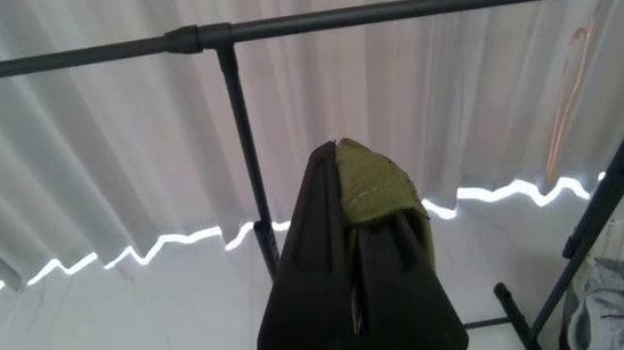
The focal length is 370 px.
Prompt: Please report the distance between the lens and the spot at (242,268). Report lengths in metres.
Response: 1.51 metres, roughly.

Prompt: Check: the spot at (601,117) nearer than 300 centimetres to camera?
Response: Yes

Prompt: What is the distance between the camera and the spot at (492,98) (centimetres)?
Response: The camera is 133 centimetres from the spot at (492,98).

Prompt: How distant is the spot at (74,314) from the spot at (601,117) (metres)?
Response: Looks like 2.17 metres.

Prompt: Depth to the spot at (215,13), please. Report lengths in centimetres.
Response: I'd say 106 centimetres.

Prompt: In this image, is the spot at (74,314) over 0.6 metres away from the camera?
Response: Yes

